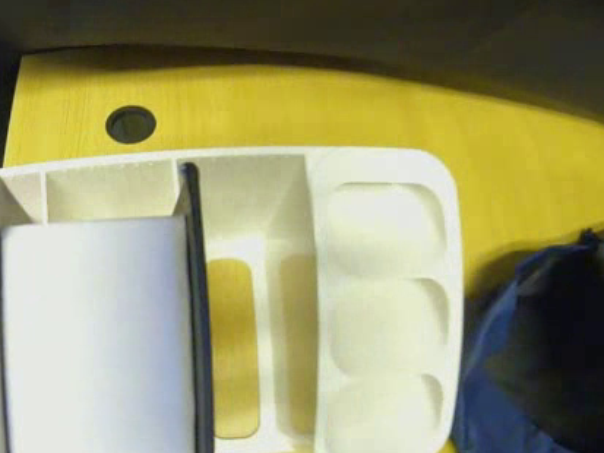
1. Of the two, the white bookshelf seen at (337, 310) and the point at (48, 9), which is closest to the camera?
the white bookshelf seen at (337, 310)
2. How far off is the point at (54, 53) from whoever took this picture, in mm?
around 516 mm
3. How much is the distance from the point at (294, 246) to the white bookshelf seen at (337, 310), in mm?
around 85 mm
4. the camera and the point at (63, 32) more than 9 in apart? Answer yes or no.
yes
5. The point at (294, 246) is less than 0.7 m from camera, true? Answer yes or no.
yes
